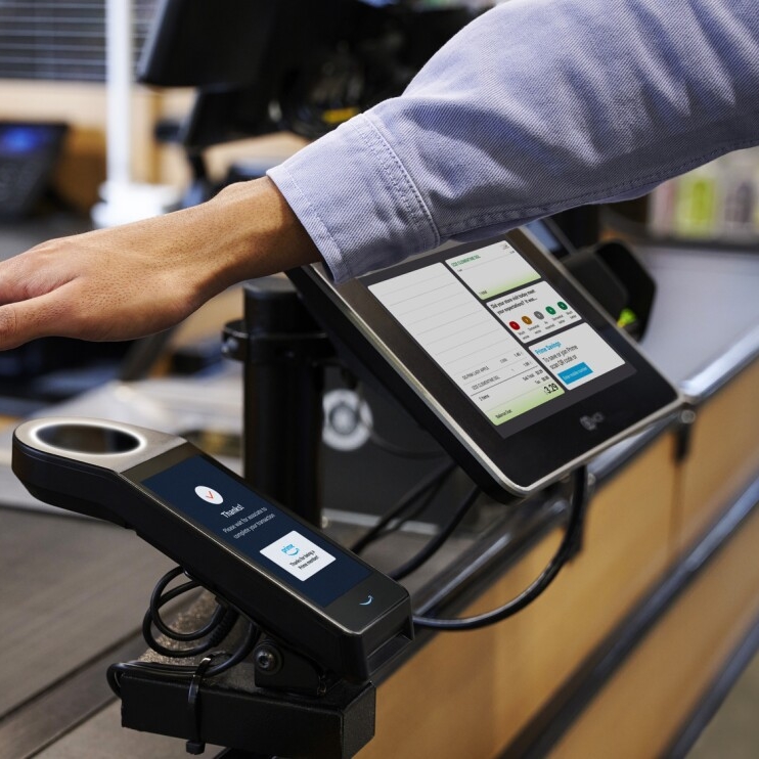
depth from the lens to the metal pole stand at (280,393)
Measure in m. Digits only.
1.464
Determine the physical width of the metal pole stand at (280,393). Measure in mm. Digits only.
51
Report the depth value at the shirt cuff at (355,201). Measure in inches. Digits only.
48.9
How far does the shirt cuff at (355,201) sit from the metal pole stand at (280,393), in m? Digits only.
0.249
